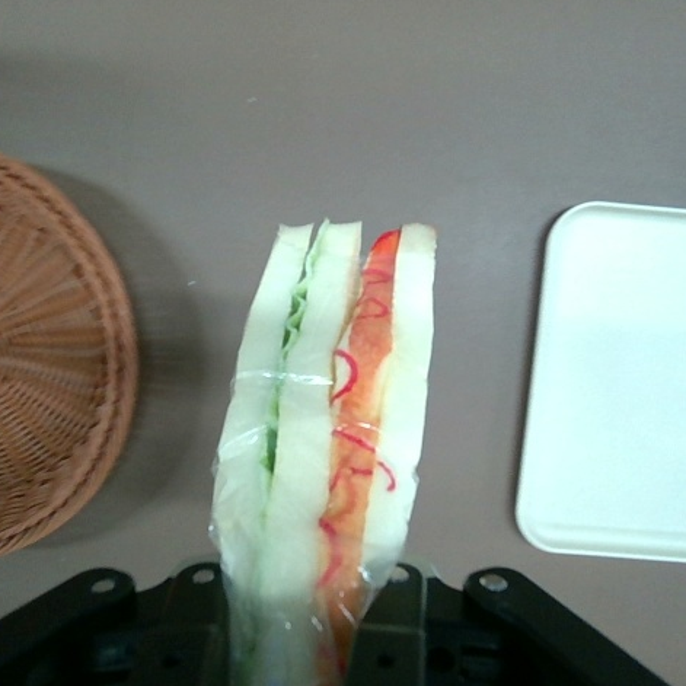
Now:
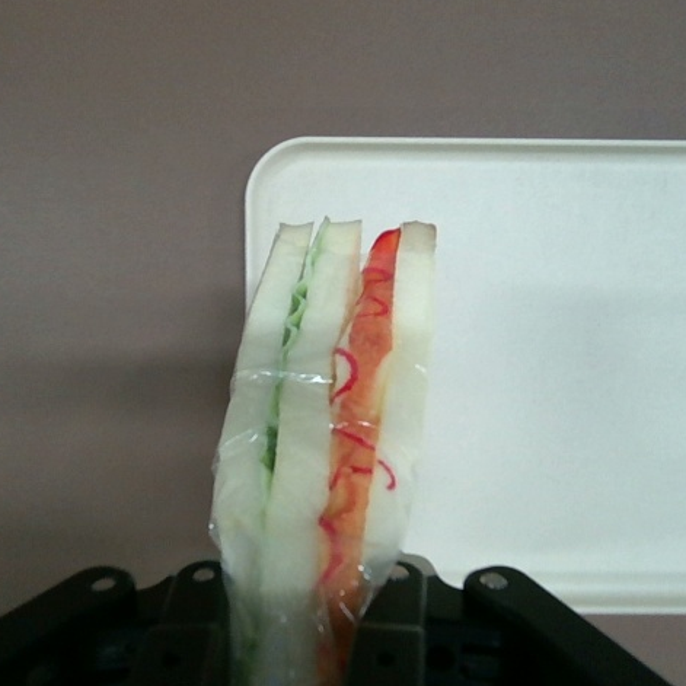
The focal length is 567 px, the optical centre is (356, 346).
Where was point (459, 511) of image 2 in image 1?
[673, 486]
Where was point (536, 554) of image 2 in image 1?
out of view
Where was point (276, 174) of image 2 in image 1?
[569, 223]
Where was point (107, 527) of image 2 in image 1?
hidden
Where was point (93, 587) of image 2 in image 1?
on the gripper
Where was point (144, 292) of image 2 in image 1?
[456, 302]
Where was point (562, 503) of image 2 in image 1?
out of view
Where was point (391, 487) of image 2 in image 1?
moved
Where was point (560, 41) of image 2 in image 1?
out of view
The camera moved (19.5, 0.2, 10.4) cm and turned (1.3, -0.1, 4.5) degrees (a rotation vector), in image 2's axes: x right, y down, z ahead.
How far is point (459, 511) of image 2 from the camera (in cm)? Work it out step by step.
Match in image 1: (673, 486)
Lens distortion: small
Corrected for the turn = (673, 486) rotated by (-1.3, 0.1, -4.5) degrees = (687, 474)
Parallax in x = 687 - 459 = 228 px
Pixels from centre = 687 - 356 = 331 px
Depth = (focal length · move right - pixels from centre · move ahead) / parallax = (567 · 19.5 - 331 · 10.4) / 228 = (11056.5 - 3442.4) / 228 = 7614.1 / 228 = 33.4 cm
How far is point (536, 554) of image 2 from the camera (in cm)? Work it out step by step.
Match in image 1: out of view, so can't triangulate
Depth by eye ≈ 33.1 cm
